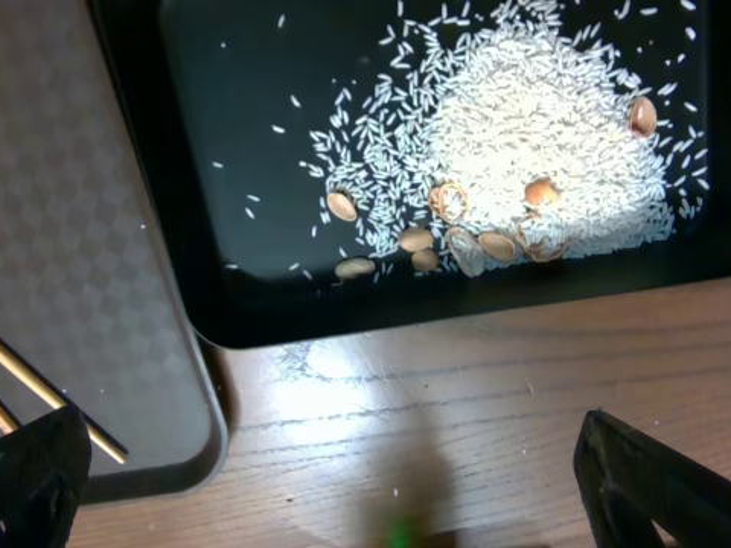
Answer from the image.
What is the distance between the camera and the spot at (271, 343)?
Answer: About 0.24 m.
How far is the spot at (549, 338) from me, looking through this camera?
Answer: About 0.28 m.
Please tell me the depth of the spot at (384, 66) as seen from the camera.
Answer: About 0.24 m.
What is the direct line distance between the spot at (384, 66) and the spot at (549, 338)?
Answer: About 0.17 m.
